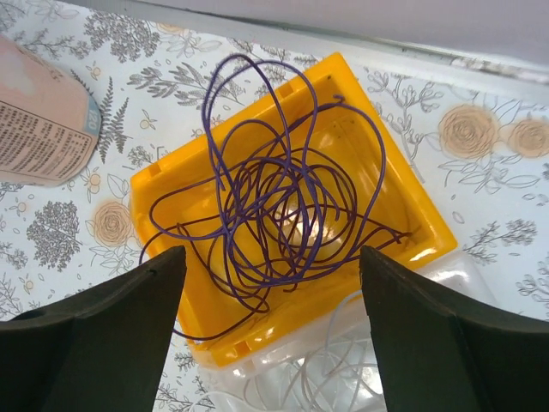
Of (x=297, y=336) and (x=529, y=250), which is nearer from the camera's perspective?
(x=297, y=336)

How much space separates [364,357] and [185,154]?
18.4cm

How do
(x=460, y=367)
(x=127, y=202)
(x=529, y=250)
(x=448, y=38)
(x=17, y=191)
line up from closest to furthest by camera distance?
1. (x=460, y=367)
2. (x=529, y=250)
3. (x=448, y=38)
4. (x=127, y=202)
5. (x=17, y=191)

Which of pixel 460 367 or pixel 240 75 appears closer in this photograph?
pixel 460 367

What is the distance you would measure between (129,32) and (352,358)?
0.331 meters

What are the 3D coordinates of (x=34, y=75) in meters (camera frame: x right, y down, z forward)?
(-0.171, -0.096, 0.237)

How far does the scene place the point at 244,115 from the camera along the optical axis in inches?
7.40

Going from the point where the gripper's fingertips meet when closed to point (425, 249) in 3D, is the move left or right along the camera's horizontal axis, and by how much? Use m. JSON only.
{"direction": "right", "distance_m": 0.075}

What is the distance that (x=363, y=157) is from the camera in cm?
23.4

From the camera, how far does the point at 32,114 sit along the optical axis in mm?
234

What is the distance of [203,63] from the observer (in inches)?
11.19

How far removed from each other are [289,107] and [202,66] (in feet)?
0.433

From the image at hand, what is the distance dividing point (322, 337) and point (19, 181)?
0.876 feet

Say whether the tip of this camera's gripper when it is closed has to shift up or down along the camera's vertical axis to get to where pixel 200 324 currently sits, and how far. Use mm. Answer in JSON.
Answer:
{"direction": "down", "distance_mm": 56}

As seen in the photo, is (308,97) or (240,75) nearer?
(308,97)

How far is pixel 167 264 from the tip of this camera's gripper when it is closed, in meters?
0.046

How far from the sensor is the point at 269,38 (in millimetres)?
282

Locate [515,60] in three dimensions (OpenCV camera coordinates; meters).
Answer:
(0.175, -0.109, 0.243)

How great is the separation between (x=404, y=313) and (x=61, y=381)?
3.36 inches

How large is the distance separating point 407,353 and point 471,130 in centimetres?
20.0

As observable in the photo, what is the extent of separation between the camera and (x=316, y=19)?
0.271m

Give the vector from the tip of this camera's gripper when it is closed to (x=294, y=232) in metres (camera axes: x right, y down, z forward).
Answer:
(0.016, -0.002, 0.103)

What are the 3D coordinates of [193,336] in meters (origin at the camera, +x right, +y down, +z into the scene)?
(-0.053, 0.083, 0.219)

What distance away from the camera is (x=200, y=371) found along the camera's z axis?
26.4cm

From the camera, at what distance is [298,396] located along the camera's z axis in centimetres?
24.4

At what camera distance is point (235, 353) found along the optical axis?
0.181 metres

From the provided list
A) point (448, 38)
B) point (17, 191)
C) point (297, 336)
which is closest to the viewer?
point (297, 336)
